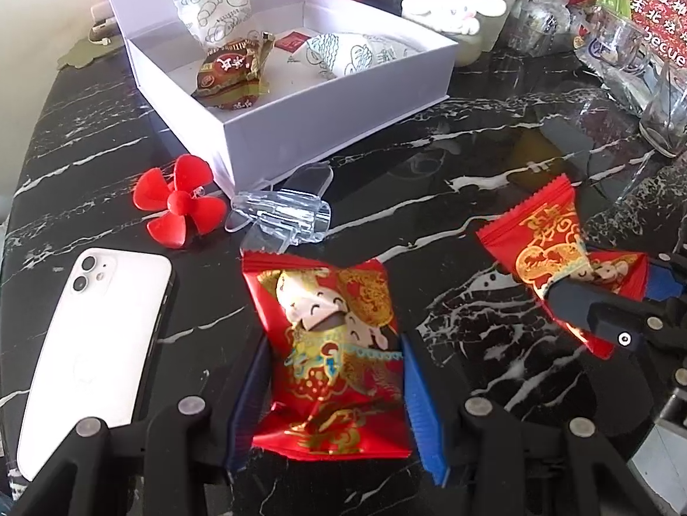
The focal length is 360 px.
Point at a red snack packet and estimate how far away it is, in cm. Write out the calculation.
Location: (329, 321)
Opposite edges: (274, 358), (399, 350)
Span in the image = √((399 - 274)² + (358 - 350)²) = 125 px
True span ≈ 3.9 cm
Distance = focal length · true span / span in the image = 360 · 3.9 / 125 = 11.2 cm
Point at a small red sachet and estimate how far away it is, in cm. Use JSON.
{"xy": [536, 240], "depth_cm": 14.0}
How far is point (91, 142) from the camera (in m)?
0.26
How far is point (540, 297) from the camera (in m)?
0.13
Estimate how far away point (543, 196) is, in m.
0.14
